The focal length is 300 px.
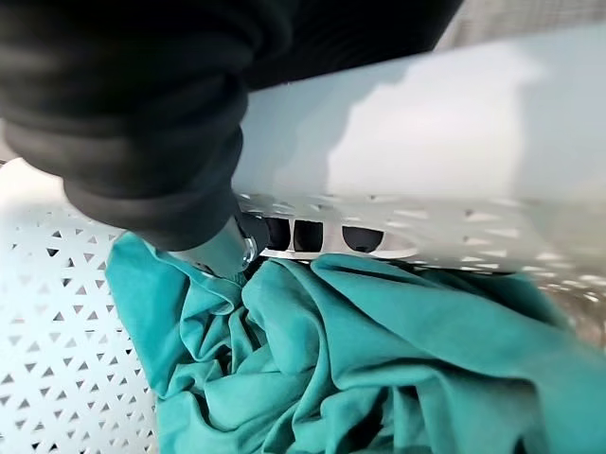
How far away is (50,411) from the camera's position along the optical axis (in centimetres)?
15.6

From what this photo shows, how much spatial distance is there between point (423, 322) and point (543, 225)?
1.55 inches

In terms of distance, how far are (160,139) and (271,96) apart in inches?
1.14

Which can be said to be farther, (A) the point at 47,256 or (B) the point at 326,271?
(A) the point at 47,256

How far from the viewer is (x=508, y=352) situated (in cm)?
7.9

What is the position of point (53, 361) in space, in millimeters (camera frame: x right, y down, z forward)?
(-122, 63, 154)

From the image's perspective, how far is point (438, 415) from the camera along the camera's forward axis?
86mm

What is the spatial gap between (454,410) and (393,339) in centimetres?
2.4

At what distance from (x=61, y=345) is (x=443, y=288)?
183 millimetres

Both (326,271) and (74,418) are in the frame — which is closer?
(326,271)

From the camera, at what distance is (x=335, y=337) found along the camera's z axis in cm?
9.6

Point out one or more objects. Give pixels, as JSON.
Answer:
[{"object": "teal cloth", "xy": [379, 358]}]

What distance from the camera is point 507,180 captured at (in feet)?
0.164

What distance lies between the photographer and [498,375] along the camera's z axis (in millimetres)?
80

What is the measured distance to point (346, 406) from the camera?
0.327 ft

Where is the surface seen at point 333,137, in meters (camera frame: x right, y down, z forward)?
(0.010, -0.022, 0.063)

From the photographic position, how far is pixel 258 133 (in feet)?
0.232
